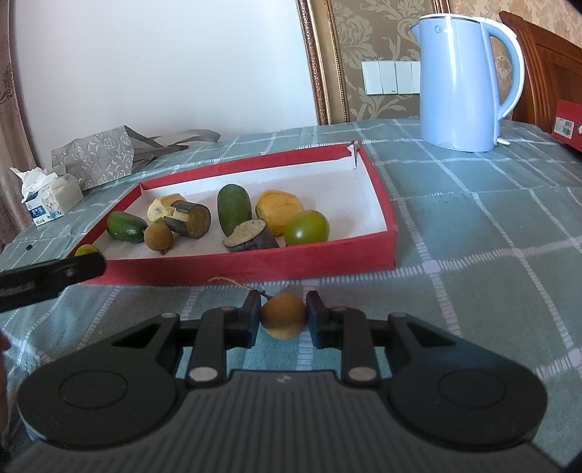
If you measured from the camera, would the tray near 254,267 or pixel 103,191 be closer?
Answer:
The tray near 254,267 is the nearer one.
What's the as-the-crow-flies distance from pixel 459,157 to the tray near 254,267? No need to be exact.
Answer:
The distance is about 35 centimeters.
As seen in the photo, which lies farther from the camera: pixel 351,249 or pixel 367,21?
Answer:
Farther: pixel 367,21
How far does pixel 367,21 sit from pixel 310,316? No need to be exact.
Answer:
roughly 70 centimeters
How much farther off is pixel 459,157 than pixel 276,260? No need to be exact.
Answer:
About 15 centimeters.
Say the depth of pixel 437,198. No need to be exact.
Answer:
25 centimeters or so.
